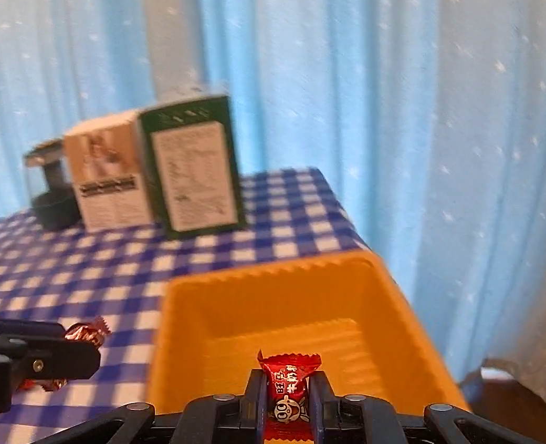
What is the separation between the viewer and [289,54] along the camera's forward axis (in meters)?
0.730

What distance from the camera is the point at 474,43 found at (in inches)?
25.35

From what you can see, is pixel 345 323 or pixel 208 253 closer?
pixel 345 323

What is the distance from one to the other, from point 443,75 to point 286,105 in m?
0.326

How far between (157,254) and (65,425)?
294mm

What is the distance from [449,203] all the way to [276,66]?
470 millimetres

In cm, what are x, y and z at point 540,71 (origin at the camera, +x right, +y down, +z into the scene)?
(54.8, -34.5, 64.6)

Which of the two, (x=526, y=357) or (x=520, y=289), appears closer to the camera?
(x=520, y=289)

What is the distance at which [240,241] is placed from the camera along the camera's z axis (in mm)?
558

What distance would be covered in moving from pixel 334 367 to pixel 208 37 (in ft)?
2.290

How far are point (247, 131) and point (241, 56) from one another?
171 millimetres

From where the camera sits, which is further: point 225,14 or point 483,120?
point 225,14

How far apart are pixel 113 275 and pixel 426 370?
0.430 meters

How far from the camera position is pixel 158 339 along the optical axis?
307mm

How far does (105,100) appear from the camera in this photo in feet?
2.900

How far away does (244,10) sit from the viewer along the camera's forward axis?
761mm

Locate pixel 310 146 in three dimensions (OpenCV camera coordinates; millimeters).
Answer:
(77, -160, 825)

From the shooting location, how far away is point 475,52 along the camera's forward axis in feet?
2.140

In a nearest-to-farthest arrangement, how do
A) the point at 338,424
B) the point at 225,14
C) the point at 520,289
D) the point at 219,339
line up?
the point at 338,424, the point at 219,339, the point at 225,14, the point at 520,289

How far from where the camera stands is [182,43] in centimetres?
71.8

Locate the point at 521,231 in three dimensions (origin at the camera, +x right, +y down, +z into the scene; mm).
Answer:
(598, 2, 819)

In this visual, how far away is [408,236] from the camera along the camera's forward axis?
898mm

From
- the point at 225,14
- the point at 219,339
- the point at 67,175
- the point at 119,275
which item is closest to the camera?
the point at 219,339
